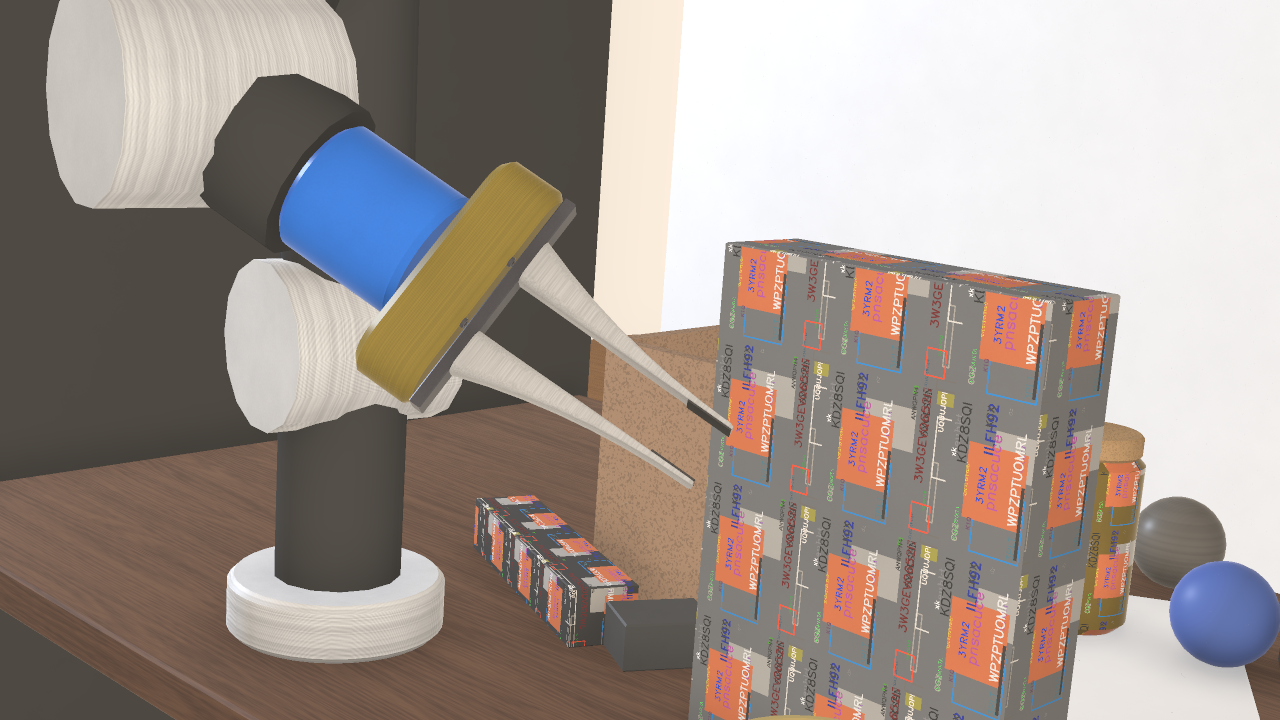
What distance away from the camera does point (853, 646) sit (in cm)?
79.6

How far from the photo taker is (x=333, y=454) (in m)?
0.935

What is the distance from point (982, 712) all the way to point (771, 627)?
0.425ft

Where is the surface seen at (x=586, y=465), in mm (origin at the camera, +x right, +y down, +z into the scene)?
(-47, 92, 1407)

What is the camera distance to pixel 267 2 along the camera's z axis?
0.729 m

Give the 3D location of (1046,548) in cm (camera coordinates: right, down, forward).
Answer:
(18.5, 8.6, 73.4)

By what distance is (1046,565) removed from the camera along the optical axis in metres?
0.737

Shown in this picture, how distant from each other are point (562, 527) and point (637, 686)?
0.618 feet

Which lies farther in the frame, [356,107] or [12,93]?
[12,93]

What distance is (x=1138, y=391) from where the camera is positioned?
139.8 centimetres

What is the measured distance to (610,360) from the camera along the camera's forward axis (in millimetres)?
1071

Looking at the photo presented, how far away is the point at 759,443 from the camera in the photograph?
0.830 m

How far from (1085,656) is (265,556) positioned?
0.521 metres

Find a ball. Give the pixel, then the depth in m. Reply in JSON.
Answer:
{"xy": [1224, 614], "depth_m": 0.995}

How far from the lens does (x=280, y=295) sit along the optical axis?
2.959ft

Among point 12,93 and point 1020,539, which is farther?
point 12,93

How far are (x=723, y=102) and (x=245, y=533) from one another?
2.495 feet

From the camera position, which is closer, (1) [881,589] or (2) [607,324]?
(2) [607,324]

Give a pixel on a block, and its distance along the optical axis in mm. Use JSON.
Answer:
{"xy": [651, 633], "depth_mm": 951}
